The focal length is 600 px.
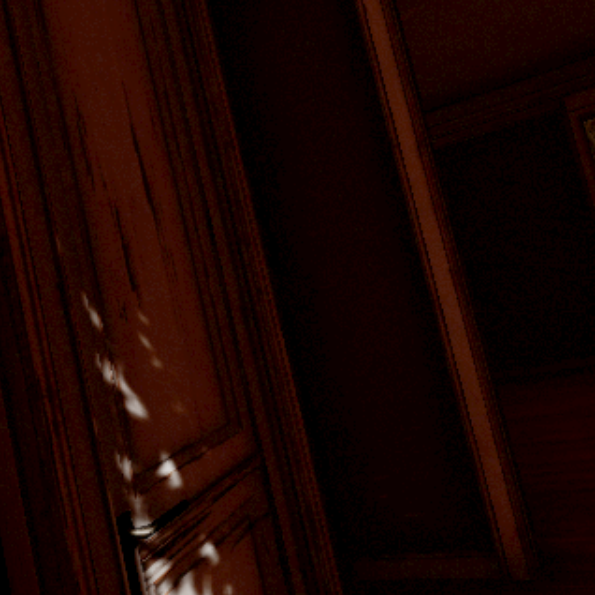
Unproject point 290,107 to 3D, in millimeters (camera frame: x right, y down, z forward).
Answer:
(-65, -1064, 3355)

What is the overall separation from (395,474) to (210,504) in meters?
1.52

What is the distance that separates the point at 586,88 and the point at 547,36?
4.98 feet

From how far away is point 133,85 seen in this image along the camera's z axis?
2.19 metres

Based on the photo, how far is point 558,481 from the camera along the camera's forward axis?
4324 millimetres

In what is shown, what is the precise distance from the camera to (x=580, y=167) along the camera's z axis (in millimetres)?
8387

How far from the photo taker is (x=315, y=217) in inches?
132

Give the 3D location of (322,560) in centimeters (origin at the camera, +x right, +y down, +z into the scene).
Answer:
(8, 109, 257)

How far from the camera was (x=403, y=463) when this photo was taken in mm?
3265

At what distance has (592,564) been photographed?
10.2 feet

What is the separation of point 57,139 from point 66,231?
30 centimetres

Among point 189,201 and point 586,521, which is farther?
point 586,521

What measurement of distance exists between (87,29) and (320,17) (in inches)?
66.0

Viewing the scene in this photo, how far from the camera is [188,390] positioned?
81.6 inches

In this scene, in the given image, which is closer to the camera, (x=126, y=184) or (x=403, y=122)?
(x=126, y=184)

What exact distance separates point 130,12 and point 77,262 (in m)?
1.29

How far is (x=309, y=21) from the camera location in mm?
3303

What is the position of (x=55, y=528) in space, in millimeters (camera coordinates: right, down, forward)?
(-518, 488, 1207)

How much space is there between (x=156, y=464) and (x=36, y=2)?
1469 millimetres

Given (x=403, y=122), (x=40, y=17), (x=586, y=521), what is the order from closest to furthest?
(x=40, y=17), (x=403, y=122), (x=586, y=521)

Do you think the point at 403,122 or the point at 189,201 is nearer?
the point at 189,201

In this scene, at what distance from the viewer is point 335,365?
132 inches

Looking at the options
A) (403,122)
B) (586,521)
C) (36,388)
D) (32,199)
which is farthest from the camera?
(586,521)
